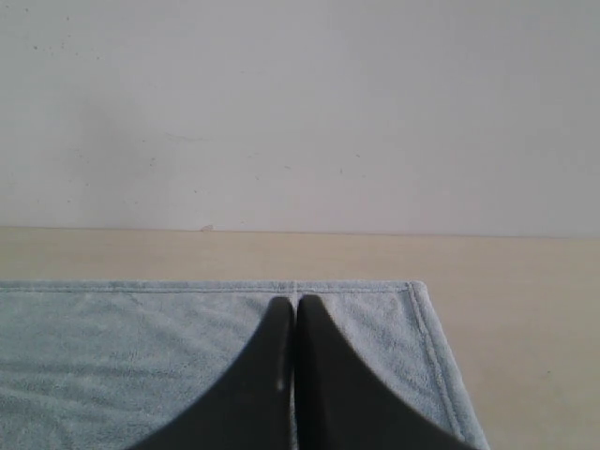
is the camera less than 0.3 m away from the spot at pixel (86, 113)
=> nope
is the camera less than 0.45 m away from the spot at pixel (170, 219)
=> nope
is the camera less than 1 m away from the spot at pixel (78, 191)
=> yep
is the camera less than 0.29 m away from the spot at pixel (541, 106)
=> nope
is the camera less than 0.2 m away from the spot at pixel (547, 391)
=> nope
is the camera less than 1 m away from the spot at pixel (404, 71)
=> yep
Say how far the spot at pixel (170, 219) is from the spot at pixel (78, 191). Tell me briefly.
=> 0.147 m
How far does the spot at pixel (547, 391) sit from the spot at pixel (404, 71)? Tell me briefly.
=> Approximately 0.392 m.
